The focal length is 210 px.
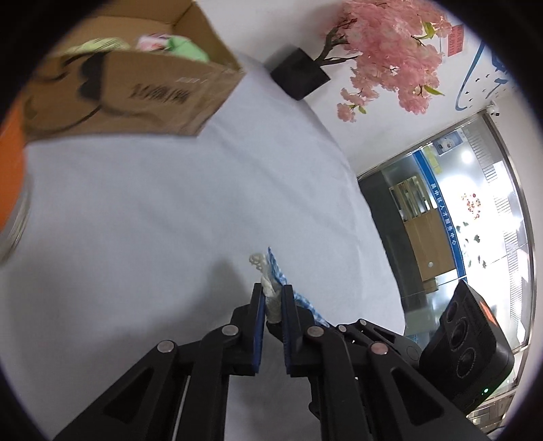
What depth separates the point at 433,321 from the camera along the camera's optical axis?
1.797 meters

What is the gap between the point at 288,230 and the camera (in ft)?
0.759

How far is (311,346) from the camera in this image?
0.073m

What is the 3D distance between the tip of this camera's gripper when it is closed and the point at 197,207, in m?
0.087

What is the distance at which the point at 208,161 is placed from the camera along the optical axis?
18.4 centimetres

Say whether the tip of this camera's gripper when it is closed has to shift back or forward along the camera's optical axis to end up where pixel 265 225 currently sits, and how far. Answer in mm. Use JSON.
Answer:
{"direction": "forward", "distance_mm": 77}

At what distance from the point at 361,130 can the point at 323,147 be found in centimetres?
91.2

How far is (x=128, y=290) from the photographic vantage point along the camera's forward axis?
101 millimetres

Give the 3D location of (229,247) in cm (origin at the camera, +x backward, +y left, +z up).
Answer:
(-16.9, 3.5, -1.1)

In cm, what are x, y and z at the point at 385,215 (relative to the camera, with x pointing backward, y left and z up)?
(-208.7, -126.0, 20.2)

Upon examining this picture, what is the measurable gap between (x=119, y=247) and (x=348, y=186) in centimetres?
42.8

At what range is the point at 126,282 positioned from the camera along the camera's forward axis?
4.00 inches

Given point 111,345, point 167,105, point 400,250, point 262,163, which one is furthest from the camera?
point 400,250

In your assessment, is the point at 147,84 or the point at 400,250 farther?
the point at 400,250

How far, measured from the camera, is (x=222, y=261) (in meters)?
0.159

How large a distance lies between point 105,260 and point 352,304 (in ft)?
0.962

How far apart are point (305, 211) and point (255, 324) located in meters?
0.204

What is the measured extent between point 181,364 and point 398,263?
249.4 cm

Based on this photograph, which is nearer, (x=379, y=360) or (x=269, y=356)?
(x=379, y=360)

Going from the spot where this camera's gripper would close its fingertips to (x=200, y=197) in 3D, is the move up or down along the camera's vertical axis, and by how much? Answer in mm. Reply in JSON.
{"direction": "up", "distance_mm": 64}

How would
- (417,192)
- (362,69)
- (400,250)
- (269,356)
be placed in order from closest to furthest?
(269,356)
(362,69)
(417,192)
(400,250)

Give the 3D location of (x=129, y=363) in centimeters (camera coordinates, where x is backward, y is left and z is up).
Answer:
(-8.2, 8.3, -7.5)

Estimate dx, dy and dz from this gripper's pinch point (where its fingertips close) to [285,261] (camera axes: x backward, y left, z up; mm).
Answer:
(-77, -13, 6)

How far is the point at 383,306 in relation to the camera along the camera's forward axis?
362 millimetres

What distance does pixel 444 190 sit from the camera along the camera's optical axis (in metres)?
1.572

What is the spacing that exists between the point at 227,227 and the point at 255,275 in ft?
0.156

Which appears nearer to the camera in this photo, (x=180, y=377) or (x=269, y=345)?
(x=180, y=377)
